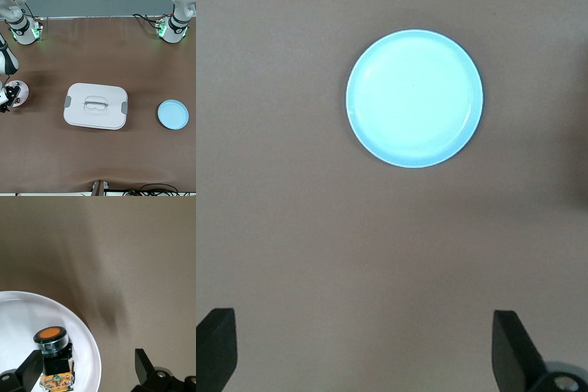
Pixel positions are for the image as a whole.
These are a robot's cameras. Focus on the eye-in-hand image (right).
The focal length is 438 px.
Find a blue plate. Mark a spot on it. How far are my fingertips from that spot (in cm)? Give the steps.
Where the fingertips would meet: at (363, 335), depth ≈ 16.4 cm
Blue plate: at (416, 97), depth ≈ 60.7 cm
Forward = object depth - fingertip depth = 60.7 - 16.4 = 44.3 cm
Right of the fingertips ≈ 4.5 cm
Down from the fingertips ≈ -16.4 cm
Distance = sqrt(forward^2 + right^2 + down^2) = sqrt(44.3^2 + 4.5^2 + (-16.4)^2) = 47.5 cm
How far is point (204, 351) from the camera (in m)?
0.126
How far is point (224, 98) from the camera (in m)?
0.612
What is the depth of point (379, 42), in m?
0.581
